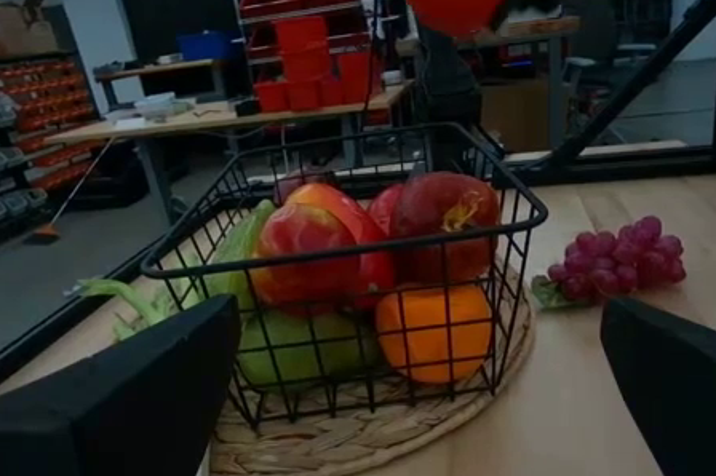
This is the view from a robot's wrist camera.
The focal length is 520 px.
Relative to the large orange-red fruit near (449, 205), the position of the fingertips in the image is lower.
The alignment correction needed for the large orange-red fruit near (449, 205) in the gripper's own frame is 1.2 in right and 1.6 in down.
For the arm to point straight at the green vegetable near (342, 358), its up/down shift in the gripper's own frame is 5.3 in down.
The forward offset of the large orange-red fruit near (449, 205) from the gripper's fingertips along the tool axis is 8.6 in.
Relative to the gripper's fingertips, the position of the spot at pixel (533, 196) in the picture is higher.
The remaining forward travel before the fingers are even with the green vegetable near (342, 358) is 7.5 in.
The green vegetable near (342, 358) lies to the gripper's left.
